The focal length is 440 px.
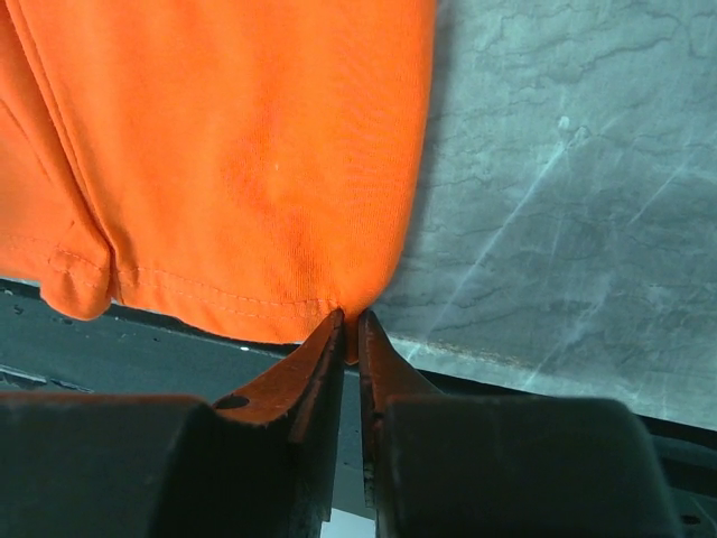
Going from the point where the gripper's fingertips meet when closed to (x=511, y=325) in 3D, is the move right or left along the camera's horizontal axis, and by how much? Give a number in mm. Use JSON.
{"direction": "right", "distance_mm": 49}

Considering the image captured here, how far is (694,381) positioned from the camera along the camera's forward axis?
0.410 feet

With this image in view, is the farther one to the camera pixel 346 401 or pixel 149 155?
pixel 346 401

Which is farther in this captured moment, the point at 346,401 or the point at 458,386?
the point at 346,401

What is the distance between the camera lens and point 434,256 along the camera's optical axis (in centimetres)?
12.7

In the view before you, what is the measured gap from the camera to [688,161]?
0.093 m

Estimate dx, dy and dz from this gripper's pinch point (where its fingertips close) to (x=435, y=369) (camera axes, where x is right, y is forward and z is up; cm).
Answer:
(2.9, 0.5, -1.8)

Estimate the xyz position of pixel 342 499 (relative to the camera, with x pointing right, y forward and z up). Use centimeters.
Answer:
(-1.3, 22.9, -12.1)

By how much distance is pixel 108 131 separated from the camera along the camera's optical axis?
12.7 cm

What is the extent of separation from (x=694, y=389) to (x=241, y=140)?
147 millimetres

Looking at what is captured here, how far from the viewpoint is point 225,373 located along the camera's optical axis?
0.193m

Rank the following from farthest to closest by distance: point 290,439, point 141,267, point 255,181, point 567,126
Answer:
point 141,267 → point 255,181 → point 567,126 → point 290,439

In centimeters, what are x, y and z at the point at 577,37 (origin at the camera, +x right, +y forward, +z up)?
(4.1, 8.6, 4.5)

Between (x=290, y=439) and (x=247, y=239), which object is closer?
(x=290, y=439)

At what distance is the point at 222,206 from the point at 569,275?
10.0 centimetres

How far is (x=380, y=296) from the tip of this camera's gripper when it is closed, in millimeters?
15

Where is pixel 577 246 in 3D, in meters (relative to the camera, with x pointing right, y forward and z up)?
(0.053, 0.111, 0.005)

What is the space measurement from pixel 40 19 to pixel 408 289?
123mm

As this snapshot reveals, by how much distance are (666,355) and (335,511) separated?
0.192 meters

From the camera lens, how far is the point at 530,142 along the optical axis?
0.100 meters

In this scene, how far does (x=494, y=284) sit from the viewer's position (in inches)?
4.96

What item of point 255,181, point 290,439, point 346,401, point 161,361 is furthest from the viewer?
point 161,361

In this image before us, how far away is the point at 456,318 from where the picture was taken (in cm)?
13.8

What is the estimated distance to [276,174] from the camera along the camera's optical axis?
0.121m

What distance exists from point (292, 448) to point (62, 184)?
0.122m

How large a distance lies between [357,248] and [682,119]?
3.11 inches

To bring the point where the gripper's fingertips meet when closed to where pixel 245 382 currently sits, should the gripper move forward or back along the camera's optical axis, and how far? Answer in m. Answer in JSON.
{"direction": "forward", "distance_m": 0.041}
